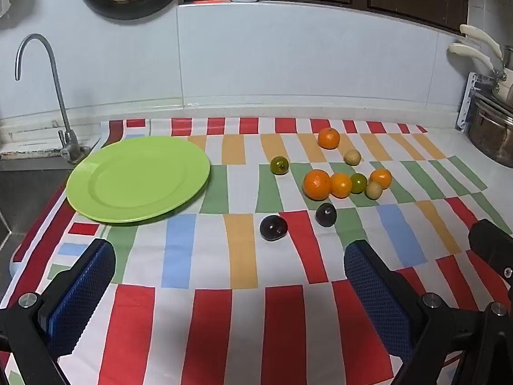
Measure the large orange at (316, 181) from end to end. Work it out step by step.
Real span ≈ 4.1 cm
Edges: (316, 169), (316, 200)
Span in pixels = 200 - 169 = 31 px
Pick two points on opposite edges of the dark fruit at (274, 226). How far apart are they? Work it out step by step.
Real span ≈ 3.1 cm
Edges: (260, 232), (286, 222)
Span in pixels = √((286 - 260)² + (232 - 222)²) = 28 px
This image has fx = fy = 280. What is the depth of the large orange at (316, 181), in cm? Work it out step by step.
Distance = focal length × real span / span in pixels = 280 × 4.1 / 31 = 37.0 cm
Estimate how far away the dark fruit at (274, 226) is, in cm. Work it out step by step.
Distance = focal length × real span / span in pixels = 280 × 3.1 / 28 = 31.0 cm
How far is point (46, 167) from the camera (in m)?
0.480
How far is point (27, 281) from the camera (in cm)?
23.6
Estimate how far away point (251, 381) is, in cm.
17.0
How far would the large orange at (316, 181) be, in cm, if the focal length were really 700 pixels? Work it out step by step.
Distance = focal length × real span / span in pixels = 700 × 4.1 / 31 = 92.6 cm
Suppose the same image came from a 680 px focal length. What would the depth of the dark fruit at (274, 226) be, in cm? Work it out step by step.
Distance = focal length × real span / span in pixels = 680 × 3.1 / 28 = 75.3 cm
